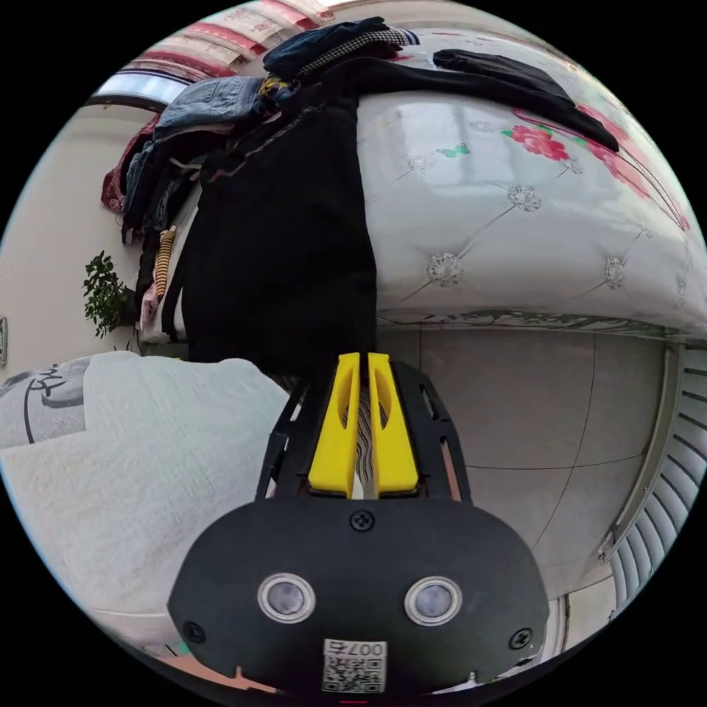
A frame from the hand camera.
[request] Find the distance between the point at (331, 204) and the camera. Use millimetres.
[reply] Approximately 258 millimetres.
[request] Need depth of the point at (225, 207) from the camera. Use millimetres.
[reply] 388 millimetres.
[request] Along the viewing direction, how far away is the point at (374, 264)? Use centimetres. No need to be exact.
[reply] 25 centimetres from the camera.
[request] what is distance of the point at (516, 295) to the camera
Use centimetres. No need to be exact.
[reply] I'd estimate 20 centimetres.
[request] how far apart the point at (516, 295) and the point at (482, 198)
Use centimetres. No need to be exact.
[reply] About 13 centimetres.
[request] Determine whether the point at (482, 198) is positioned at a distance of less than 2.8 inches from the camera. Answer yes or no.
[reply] no
